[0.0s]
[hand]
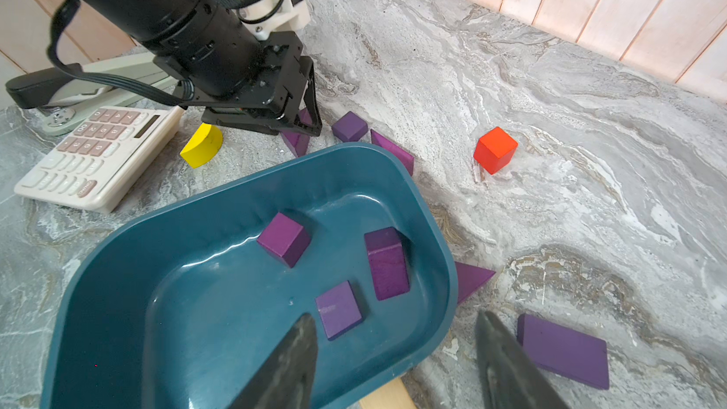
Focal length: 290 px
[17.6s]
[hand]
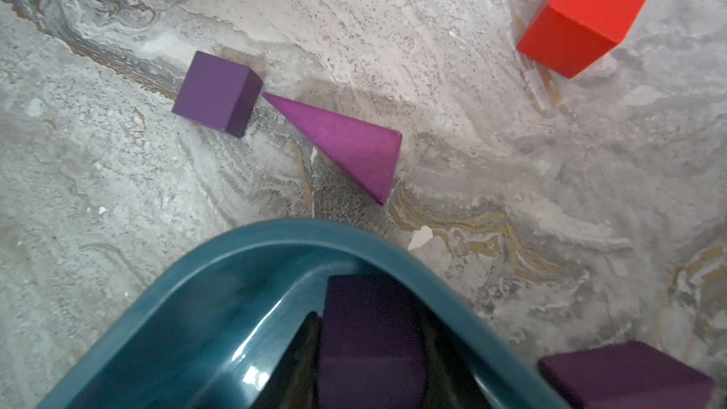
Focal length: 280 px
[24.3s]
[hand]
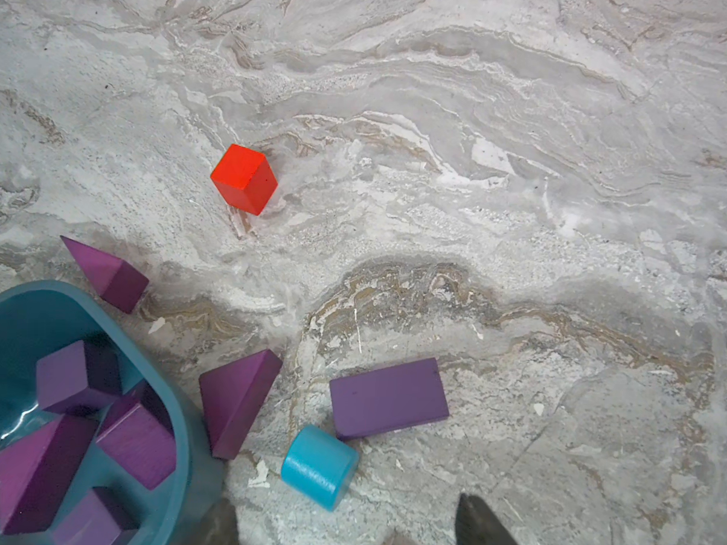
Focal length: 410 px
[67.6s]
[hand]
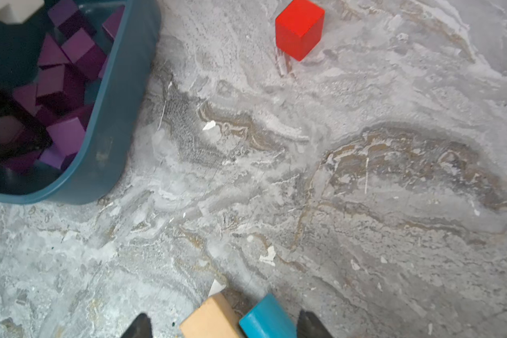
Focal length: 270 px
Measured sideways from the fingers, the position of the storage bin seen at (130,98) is 0.09 m to the left.
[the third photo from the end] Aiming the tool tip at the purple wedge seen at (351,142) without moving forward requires 0.01 m to the left and 0.04 m up.
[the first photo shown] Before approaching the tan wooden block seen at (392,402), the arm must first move 0.01 m to the left and 0.13 m down.
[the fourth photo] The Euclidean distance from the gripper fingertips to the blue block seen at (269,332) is 0.09 m.
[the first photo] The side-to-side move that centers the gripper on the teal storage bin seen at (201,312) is 0.17 m to the left.
